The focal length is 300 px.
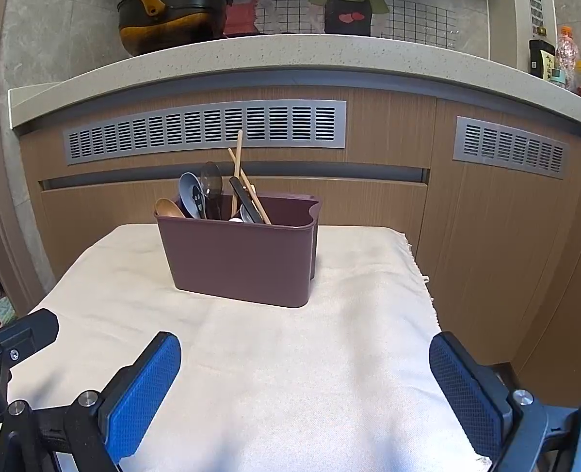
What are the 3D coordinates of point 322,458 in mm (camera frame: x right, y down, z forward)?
(21, 159, 170)

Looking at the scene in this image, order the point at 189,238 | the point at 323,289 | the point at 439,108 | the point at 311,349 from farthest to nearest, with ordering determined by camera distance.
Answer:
the point at 439,108 > the point at 323,289 > the point at 189,238 > the point at 311,349

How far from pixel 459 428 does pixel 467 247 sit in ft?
1.381

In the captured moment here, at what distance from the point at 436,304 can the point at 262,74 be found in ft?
1.836

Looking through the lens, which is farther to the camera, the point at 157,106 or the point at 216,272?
the point at 157,106

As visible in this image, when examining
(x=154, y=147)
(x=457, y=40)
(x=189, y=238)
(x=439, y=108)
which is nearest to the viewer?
(x=189, y=238)

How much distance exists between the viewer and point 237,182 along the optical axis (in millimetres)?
345

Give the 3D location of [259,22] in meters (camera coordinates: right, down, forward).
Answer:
(-0.114, -0.730, 0.823)

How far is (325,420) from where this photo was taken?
0.657 feet

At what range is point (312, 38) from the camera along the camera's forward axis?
0.370 metres

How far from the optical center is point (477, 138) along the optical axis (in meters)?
0.422

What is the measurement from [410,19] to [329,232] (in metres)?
0.854

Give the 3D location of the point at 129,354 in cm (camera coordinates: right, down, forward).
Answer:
(-16.9, 12.0, 26.0)

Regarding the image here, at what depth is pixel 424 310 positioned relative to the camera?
1.017ft

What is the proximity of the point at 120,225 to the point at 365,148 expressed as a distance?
0.510 metres

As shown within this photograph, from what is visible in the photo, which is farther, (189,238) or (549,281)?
(549,281)

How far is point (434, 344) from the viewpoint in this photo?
97mm

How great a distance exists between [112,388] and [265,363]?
0.204 m

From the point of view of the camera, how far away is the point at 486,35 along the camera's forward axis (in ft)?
2.382

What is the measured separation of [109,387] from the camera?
69 mm

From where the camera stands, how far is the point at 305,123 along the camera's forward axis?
451 millimetres

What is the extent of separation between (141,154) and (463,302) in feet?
2.390

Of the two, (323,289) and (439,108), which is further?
(439,108)
